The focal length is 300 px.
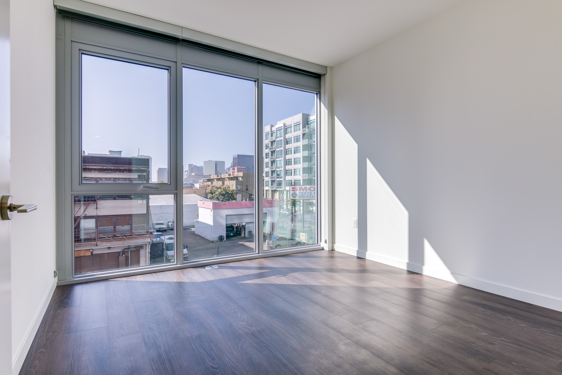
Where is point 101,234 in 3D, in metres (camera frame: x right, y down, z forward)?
(-1.80, 0.47, 3.00)

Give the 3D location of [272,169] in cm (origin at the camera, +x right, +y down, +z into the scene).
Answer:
(-11, -25, 404)

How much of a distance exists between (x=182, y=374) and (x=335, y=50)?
146 inches

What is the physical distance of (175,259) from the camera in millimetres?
3354

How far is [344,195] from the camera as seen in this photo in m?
4.16

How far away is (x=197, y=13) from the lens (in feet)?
9.80

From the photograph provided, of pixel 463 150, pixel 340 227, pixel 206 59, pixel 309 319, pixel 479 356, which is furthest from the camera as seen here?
pixel 340 227

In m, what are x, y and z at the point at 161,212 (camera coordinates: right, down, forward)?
(-1.31, 0.28, 3.28)

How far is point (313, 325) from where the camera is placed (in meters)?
2.03

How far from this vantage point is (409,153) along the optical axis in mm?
3291

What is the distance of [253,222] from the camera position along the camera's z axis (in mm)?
3900

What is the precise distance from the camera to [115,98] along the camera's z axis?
306 centimetres

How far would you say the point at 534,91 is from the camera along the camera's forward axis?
7.79 feet

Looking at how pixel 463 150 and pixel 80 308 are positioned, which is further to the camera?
pixel 463 150

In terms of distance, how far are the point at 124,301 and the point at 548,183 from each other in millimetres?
3444

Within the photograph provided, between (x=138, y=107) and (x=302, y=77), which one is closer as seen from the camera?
(x=138, y=107)

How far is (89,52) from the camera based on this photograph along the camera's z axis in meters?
2.93

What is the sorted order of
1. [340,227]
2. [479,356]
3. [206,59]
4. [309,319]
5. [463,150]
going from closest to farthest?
1. [479,356]
2. [309,319]
3. [463,150]
4. [206,59]
5. [340,227]

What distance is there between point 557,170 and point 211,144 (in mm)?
3218

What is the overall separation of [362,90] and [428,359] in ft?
10.3

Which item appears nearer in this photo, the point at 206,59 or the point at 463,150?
the point at 463,150

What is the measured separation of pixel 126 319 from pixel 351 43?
363cm

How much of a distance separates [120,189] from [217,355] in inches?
82.5
